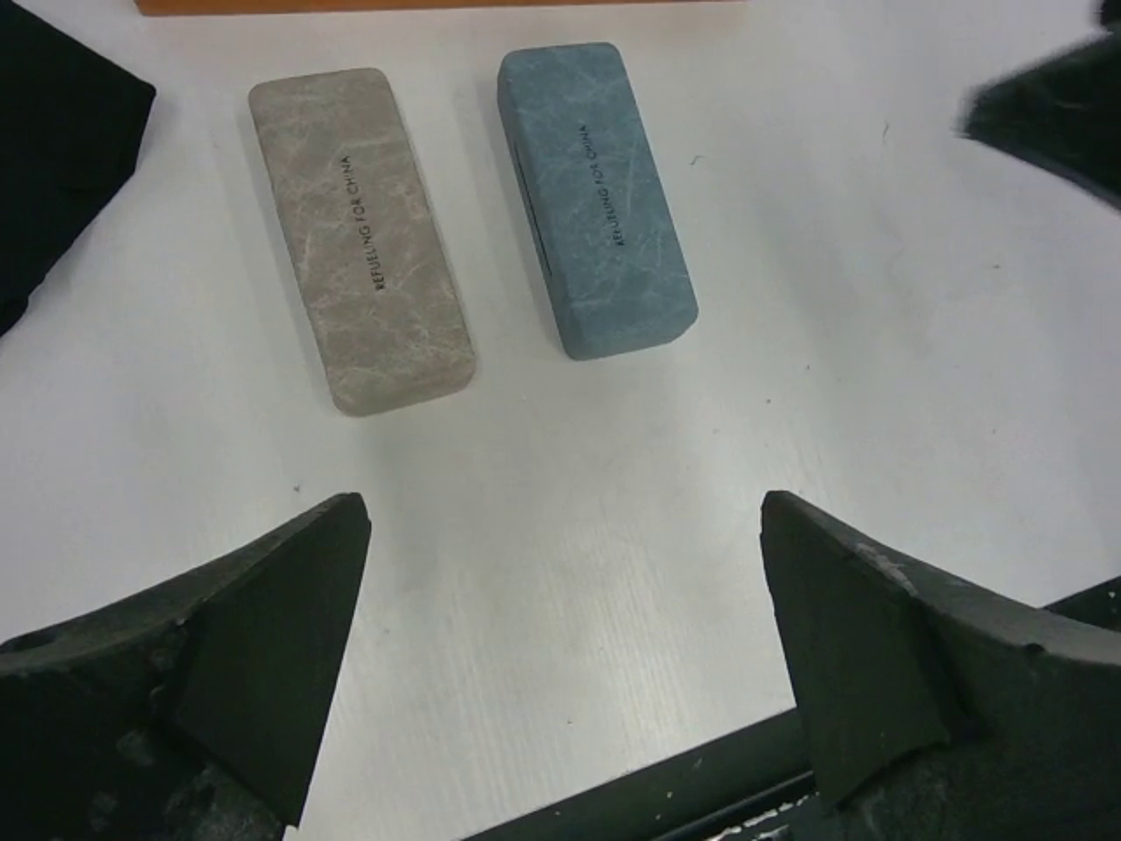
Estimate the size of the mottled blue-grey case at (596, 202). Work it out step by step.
Physical size ≈ 16.1 cm
Opposite edges: (555, 48), (636, 349)
Size in pixels = √((636 - 555)² + (349 - 48)²) = 312 px
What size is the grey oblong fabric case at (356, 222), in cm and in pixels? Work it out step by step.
Physical size ≈ 16.0 cm
Opposite edges: (311, 76), (412, 402)
Size in pixels = √((412 - 311)² + (402 - 76)²) = 341 px
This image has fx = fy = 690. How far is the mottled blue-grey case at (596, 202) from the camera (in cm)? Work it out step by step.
Depth = focal length · physical size / size in pixels = 690 · 16.1 / 312 = 35.6 cm
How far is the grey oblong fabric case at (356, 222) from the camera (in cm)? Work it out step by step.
Depth = focal length · physical size / size in pixels = 690 · 16.0 / 341 = 32.4 cm
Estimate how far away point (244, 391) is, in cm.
31.9
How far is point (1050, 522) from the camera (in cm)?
41.2
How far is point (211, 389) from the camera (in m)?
0.32
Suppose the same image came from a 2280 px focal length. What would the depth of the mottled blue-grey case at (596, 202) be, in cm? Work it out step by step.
Depth = focal length · physical size / size in pixels = 2280 · 16.1 / 312 = 117.7 cm
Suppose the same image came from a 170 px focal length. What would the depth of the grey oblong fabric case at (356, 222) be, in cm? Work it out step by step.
Depth = focal length · physical size / size in pixels = 170 · 16.0 / 341 = 8.0 cm
